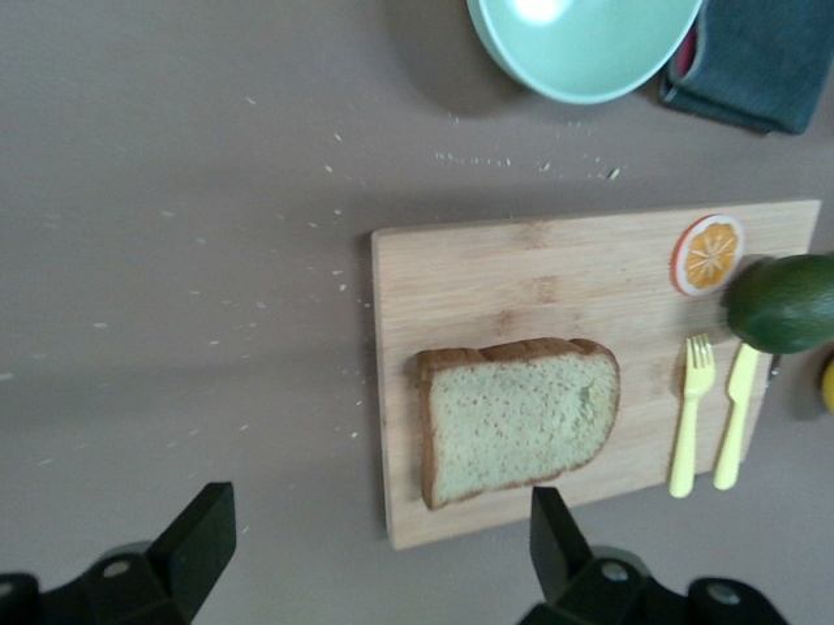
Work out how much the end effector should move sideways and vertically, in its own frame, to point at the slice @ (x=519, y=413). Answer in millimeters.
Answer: The in-plane displacement from the gripper axis to the slice @ (x=519, y=413) amounts to 78 mm to the right and 25 mm down.
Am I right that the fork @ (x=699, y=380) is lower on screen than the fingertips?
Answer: Nope.
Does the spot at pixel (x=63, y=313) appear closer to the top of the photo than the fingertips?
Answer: Yep.
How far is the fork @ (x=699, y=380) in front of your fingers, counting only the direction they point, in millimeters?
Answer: About 212 mm.
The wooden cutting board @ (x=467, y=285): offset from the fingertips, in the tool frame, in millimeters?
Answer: Move the gripper 41 mm to the right, 60 mm up and 150 mm forward.
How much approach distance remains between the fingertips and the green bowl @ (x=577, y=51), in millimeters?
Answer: Estimated 120 mm.
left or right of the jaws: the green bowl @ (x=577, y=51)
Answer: Easy: right.
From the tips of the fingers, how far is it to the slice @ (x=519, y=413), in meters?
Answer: I estimate 0.185 m.
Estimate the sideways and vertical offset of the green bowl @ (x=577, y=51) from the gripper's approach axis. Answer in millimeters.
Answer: Aligning the claw with the green bowl @ (x=577, y=51) in the tool frame takes 95 mm to the right and 185 mm up.
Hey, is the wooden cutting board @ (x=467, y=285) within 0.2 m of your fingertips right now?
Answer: yep
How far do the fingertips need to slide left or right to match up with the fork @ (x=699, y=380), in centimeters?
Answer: Around 22.4 cm to the right.
